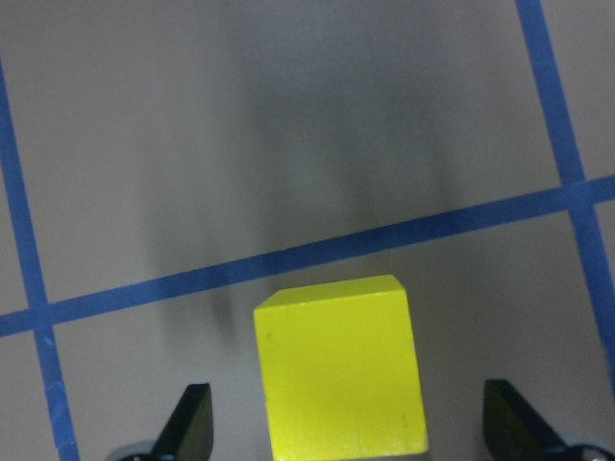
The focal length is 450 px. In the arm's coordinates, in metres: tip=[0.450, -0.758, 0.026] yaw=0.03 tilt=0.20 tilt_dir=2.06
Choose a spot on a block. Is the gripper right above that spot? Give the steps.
Block: at (336, 341)
Where the gripper would land: (344, 391)
Offset right in the picture ≈ -0.001 m
Offset up in the picture ≈ 0.021 m
Picture right, in the arm's axes = (cos(yaw), sin(yaw)) = (cos(0.03), sin(0.03)) = (1.000, 0.030)
Picture up, in the arm's axes = (-sin(yaw), cos(yaw)) = (-0.030, 1.000)
Move = offset right × picture right + offset up × picture up = -0.001 × (1.000, 0.030) + 0.021 × (-0.030, 1.000) = (-0.002, 0.021) m
New position = tip + move = (0.450, -0.758) + (-0.002, 0.021) = (0.448, -0.737) m
Distance to move = √((-0.002)² + 0.021²) = 0.021 m
Lined up (within 0.02 m)? 0.021 ≥ 0.02, so no
